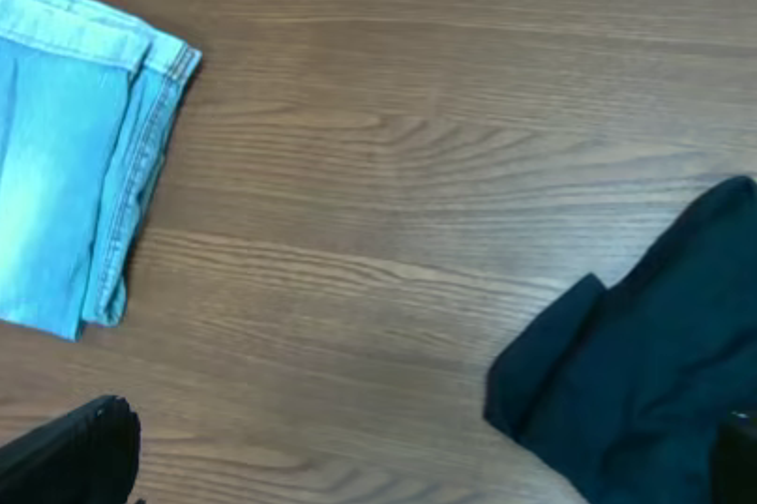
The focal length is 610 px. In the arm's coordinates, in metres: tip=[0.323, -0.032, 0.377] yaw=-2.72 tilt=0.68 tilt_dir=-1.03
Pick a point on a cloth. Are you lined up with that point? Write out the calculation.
Cloth: at (720, 336)
Spot straight below the gripper: (475, 368)
Offset right in the image ~ 0.176 m
Offset up in the image ~ 0.025 m
Image right, in the arm's axes = (cos(yaw), sin(yaw)) = (cos(-2.72), sin(-2.72)) = (-0.912, -0.409)
Image up, in the arm's axes = (-sin(yaw), cos(yaw)) = (0.409, -0.912)
Move = offset right * image right + offset up * image up = 0.176 * (-0.912, -0.409) + 0.025 * (0.409, -0.912) = (-0.150, -0.095) m
New position = tip + move = (0.323, -0.032) + (-0.150, -0.095) = (0.173, -0.127) m
Distance to move = sqrt((-0.150)**2 + (-0.095)**2) = 0.178 m
Lined up (within 0.02 m)? 0.178 >= 0.02, so no
